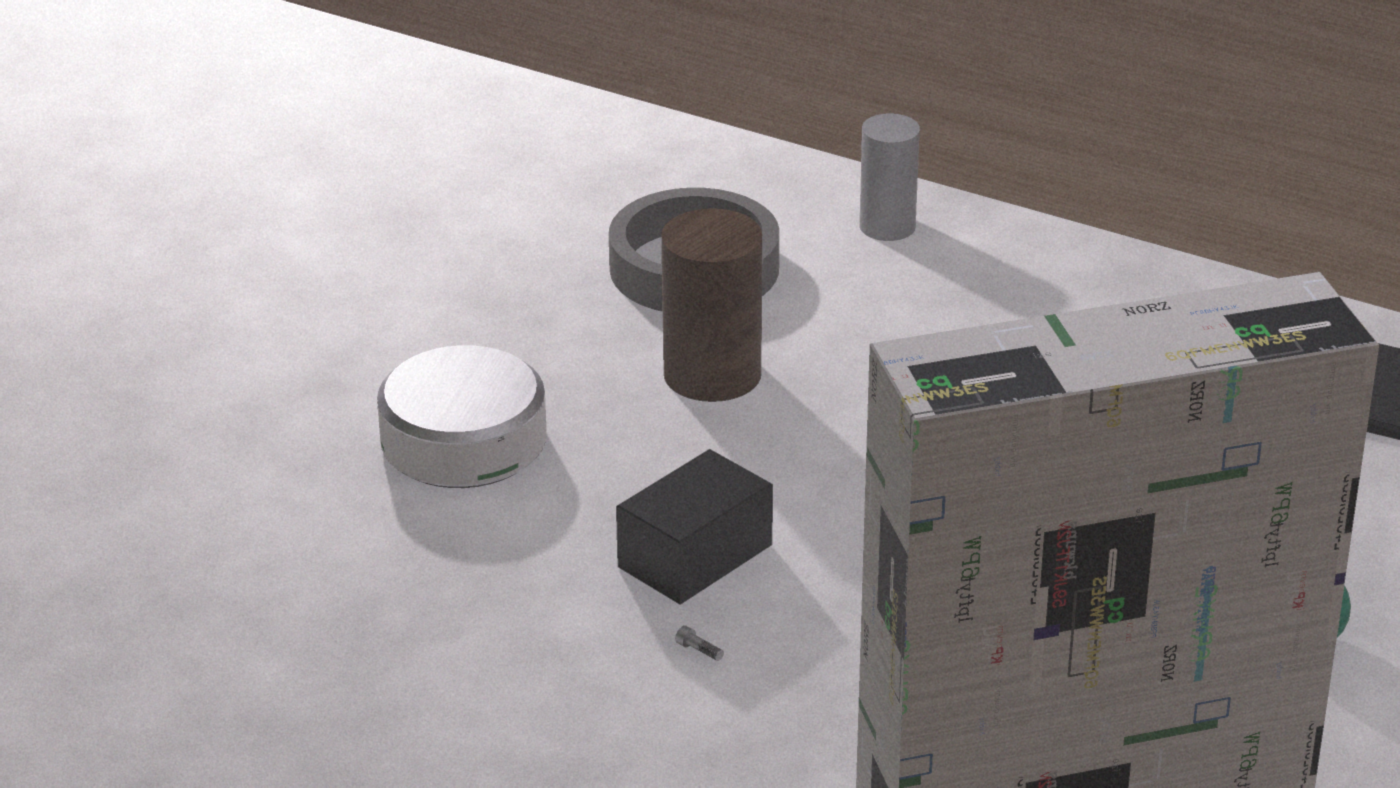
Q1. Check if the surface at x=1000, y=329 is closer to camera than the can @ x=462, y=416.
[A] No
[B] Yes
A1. [B]

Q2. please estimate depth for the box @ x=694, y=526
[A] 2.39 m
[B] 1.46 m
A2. [B]

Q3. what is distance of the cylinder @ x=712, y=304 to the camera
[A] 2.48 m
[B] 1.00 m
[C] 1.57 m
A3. [C]

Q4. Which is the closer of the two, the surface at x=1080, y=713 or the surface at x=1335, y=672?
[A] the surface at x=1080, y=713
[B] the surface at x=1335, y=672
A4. [A]

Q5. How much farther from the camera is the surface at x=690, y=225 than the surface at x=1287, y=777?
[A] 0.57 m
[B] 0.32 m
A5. [B]

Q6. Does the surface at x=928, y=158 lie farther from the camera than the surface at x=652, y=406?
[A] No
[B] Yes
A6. [B]

